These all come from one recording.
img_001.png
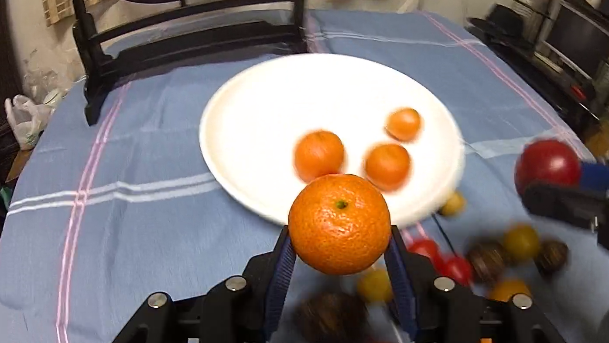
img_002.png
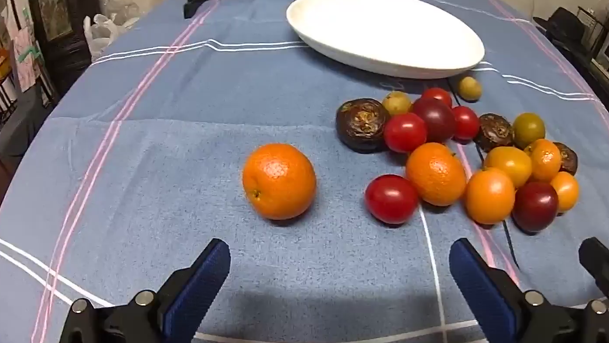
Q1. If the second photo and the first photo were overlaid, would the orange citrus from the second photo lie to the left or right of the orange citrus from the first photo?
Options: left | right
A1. left

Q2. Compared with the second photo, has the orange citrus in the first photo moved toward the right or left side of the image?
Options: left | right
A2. right

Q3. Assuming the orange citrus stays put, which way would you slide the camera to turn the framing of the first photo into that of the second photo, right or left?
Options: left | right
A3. right

